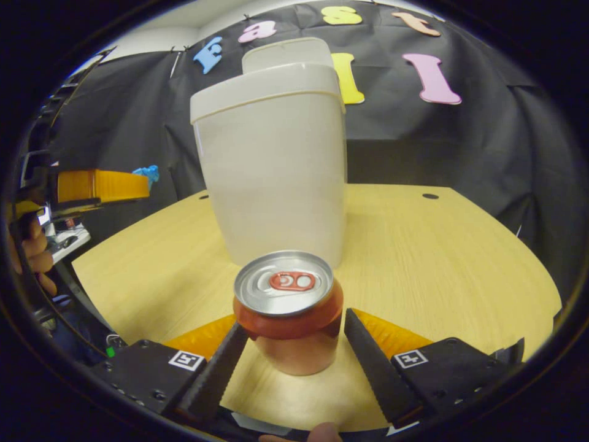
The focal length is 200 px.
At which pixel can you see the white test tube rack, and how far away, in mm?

This image doesn't seem to have a white test tube rack in it.

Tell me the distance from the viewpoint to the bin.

221 mm

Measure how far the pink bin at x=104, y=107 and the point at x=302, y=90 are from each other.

The camera can't see the pink bin from here.

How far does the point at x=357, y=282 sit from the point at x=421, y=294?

90 mm

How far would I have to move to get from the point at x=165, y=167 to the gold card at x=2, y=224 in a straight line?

No gold card in view, so I can't say.

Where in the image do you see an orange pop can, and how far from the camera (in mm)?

x=289, y=313, 89 mm

